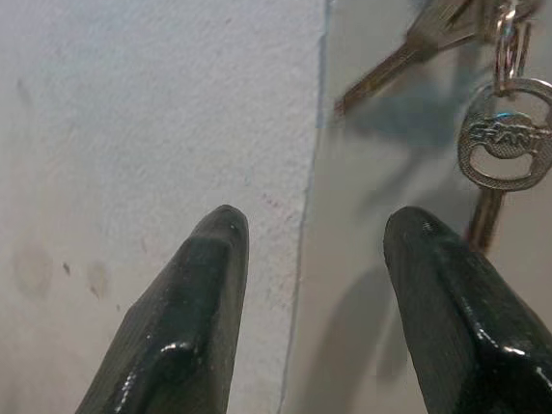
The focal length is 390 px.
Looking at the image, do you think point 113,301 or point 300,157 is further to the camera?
point 113,301

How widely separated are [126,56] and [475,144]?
6.40 inches

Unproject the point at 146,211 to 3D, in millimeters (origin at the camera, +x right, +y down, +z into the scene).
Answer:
(-68, 3, 208)

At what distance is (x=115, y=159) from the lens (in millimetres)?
215

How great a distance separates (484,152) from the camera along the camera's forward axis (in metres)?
0.101

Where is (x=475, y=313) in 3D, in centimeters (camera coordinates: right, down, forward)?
(3.2, 1.7, 6.2)

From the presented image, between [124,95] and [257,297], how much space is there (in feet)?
0.394

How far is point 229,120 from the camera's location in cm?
16.1

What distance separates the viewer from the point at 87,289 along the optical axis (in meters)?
0.266

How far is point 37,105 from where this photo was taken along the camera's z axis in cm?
24.9

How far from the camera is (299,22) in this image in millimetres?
131

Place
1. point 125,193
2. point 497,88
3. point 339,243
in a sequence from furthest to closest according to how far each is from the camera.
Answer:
1. point 125,193
2. point 339,243
3. point 497,88

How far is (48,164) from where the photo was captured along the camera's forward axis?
0.257m

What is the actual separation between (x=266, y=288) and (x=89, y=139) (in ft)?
0.455

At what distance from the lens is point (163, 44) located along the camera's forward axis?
17.3 cm

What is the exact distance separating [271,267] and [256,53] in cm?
8.4

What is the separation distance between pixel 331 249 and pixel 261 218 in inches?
1.30

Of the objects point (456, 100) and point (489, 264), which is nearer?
point (489, 264)

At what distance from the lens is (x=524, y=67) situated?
0.095 m

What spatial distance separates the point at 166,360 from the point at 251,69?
0.386 feet

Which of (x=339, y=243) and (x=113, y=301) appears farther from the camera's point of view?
(x=113, y=301)

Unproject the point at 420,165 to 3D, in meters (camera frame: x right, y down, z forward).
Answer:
(0.044, -0.013, 0.118)

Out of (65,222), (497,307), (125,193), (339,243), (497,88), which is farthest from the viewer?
(65,222)
